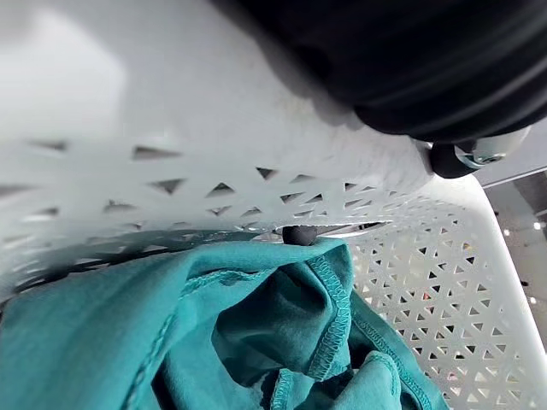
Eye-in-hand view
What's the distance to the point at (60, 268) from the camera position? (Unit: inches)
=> 3
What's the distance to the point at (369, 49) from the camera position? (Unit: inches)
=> 2
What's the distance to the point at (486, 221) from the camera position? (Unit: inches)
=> 6
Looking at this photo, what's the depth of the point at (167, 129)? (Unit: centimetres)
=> 4
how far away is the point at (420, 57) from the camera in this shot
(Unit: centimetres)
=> 4
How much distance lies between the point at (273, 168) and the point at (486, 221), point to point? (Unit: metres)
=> 0.15
